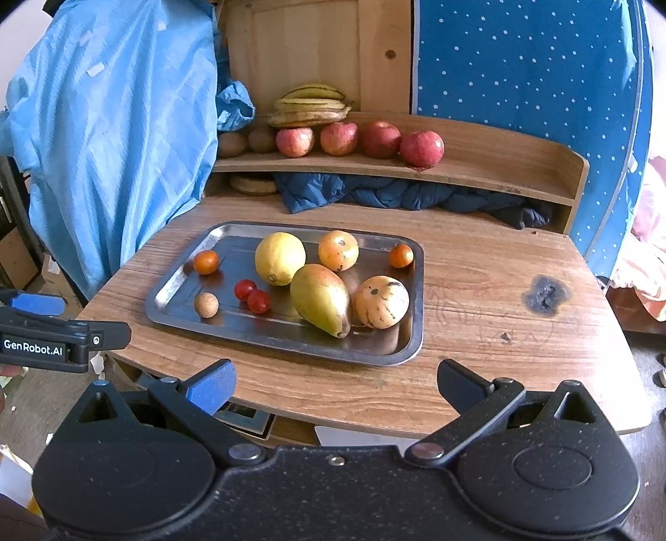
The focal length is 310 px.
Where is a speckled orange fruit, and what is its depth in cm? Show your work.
Location: (381, 302)
Endpoints: (360, 322), (400, 282)
Apparent span = √((400 − 360)² + (322 − 282)²) = 57 px
True span ≈ 5.2 cm
Depth = focal length × true span ÷ apparent span = 310 × 5.2 ÷ 57 = 28.3 cm
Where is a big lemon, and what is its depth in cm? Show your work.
Location: (280, 258)
Endpoints: (262, 279), (295, 236)
Apparent span = √((295 − 262)² + (279 − 236)²) = 54 px
True span ≈ 6.0 cm
Depth = focal length × true span ÷ apparent span = 310 × 6.0 ÷ 54 = 34.4 cm
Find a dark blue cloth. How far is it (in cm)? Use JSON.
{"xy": [396, 194], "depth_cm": 46.5}
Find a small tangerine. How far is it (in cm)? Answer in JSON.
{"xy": [401, 255], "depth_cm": 35.1}
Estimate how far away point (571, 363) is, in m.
0.246
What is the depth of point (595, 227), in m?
0.443
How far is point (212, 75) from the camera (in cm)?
44.2
